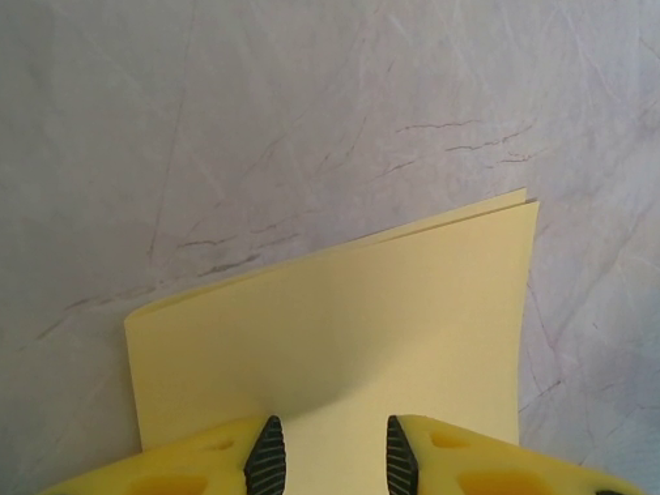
Question: Of pixel (x=651, y=489) and pixel (x=254, y=482), which sits deeper in the scene? Answer in JSON.
Answer: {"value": "pixel (x=651, y=489)"}

Question: Verify: pixel (x=441, y=278) has smaller depth from the camera than pixel (x=120, y=252). Answer in JSON.
Answer: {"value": false}

Question: Can you tell if pixel (x=638, y=265) is more than 40 centimetres away from the camera? Answer in JSON.
Answer: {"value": false}

Question: What's the range from the camera to pixel (x=218, y=446)? Report lengths in cm. Answer in JSON.
Answer: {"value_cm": 7.7}

Question: How far off is pixel (x=222, y=136) from whoever took this picture? Report lengths in cm. Answer in JSON.
Answer: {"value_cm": 7.2}

